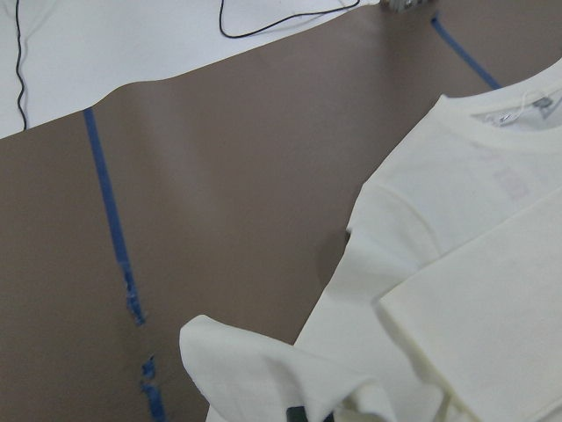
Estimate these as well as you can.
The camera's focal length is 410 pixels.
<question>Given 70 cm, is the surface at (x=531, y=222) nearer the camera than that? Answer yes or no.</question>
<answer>yes</answer>
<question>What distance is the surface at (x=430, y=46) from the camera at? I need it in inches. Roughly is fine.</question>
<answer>18 in</answer>
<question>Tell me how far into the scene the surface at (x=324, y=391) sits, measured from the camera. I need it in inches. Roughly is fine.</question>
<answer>6 in</answer>
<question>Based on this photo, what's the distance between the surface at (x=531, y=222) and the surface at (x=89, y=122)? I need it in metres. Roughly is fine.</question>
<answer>0.44 m</answer>
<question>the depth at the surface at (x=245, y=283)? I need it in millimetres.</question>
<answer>333 mm</answer>
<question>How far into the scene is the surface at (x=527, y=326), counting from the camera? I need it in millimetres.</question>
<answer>298 mm</answer>
